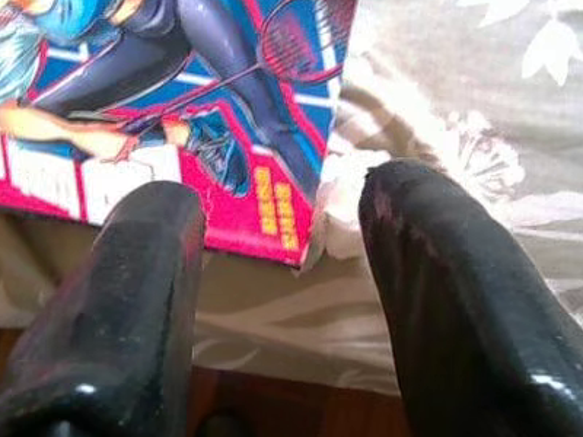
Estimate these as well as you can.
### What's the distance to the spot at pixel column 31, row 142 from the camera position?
In camera coordinates, the spot at pixel column 31, row 142 has a depth of 9.7 in.

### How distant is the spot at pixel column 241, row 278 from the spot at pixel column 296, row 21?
A string stretched from the spot at pixel column 296, row 21 to the spot at pixel column 241, row 278 would measure 4.6 in.

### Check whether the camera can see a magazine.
yes

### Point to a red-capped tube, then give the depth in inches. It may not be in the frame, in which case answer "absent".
absent

